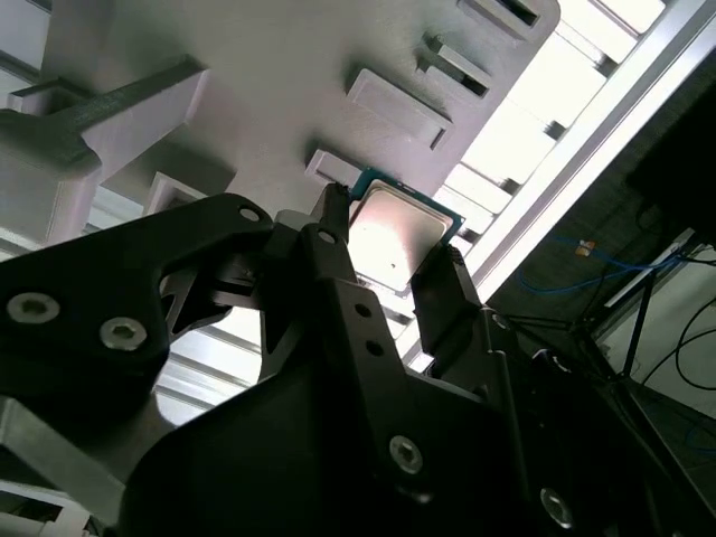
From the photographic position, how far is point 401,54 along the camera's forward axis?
0.737 feet

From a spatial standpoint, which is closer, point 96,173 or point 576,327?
point 96,173

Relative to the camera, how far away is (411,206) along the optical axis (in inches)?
5.49

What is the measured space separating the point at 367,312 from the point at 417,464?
0.03 metres

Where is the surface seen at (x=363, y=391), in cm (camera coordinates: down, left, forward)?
(2.0, -0.1, 6.9)

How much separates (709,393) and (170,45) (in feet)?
5.83

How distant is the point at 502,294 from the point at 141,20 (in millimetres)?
1287

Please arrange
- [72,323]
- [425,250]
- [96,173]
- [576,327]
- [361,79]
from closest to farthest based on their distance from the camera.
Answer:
[72,323] < [96,173] < [425,250] < [361,79] < [576,327]

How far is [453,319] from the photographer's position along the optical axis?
130mm

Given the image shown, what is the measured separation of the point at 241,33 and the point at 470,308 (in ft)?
0.60

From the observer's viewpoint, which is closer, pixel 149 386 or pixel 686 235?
pixel 149 386

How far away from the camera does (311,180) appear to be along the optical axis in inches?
10.24

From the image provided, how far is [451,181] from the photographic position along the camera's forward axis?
26.9cm

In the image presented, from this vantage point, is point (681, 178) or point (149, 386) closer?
point (149, 386)

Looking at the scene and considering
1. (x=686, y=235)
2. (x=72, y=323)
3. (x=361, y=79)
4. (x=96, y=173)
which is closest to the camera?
(x=72, y=323)

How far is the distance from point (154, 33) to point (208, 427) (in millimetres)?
225

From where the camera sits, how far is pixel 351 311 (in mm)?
86

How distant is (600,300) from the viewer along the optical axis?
131.2 centimetres

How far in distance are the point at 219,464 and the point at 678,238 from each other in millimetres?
1184

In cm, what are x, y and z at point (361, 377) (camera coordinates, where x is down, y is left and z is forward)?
(1.8, -0.1, 7.2)

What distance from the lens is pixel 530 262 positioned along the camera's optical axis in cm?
129.9

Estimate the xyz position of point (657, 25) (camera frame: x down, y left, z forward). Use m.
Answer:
(-0.123, -0.154, 0.224)

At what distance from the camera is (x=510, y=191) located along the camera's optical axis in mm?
274
